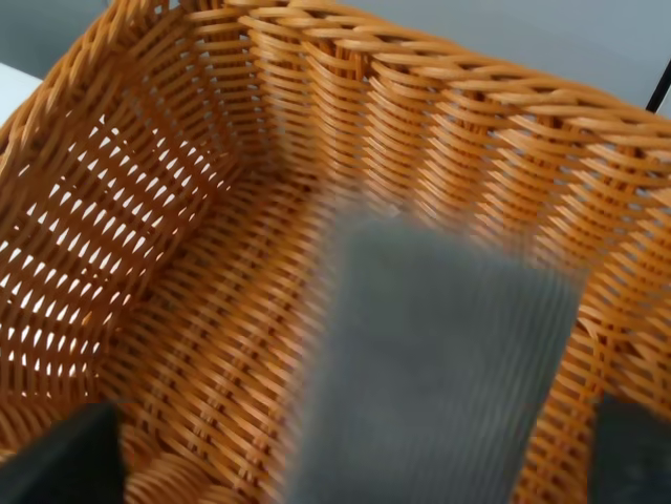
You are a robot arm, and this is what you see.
Relative to the camera, the surface at <558, 453> sits at a depth of 10.1 in.
The range from the camera to the surface at <612, 454> is 4.7 in.
Measured in 3D, the distance from the surface at <3, 223> to the surface at <612, 454> is 9.3 in.
